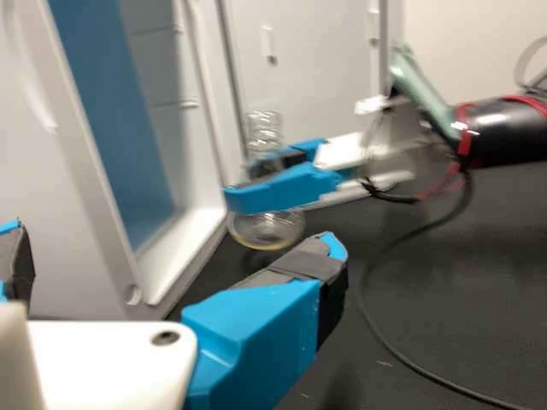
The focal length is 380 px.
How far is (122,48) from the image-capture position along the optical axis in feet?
1.558

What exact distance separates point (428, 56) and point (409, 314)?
484mm

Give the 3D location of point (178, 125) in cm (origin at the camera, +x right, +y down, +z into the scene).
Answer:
(-12.7, -10.9, 52.1)

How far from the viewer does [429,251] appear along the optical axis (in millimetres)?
444

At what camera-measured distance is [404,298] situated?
0.380m

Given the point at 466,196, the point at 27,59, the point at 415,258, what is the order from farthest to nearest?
the point at 466,196 > the point at 415,258 > the point at 27,59

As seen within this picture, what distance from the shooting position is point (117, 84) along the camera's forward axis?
470mm

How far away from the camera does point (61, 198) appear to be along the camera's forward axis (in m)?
0.298

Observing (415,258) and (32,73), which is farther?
(415,258)

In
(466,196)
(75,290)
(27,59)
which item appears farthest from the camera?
(466,196)

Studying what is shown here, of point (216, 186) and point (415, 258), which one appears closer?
point (415, 258)

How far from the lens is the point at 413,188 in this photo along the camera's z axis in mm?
601

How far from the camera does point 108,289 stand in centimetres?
33.2

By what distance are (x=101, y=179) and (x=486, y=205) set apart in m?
0.473

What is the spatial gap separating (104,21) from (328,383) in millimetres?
448

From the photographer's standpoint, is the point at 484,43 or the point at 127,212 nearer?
the point at 127,212

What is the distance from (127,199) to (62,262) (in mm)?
189

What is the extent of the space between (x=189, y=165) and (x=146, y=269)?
0.169m

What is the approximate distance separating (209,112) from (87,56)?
15.3cm

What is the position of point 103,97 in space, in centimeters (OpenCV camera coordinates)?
(-19.6, -12.7, 45.2)

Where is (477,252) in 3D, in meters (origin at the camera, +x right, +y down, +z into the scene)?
(0.228, 0.051, 0.428)

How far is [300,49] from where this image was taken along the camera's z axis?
0.506m

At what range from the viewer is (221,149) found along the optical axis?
0.536m
